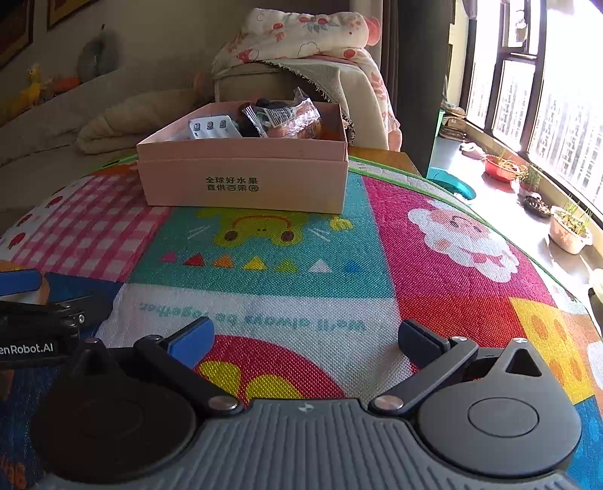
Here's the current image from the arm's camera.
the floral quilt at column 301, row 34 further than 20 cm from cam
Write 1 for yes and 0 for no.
1
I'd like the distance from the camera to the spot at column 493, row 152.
Approx. 214.7 cm
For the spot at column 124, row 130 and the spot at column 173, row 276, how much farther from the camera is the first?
Approx. 40.0 cm
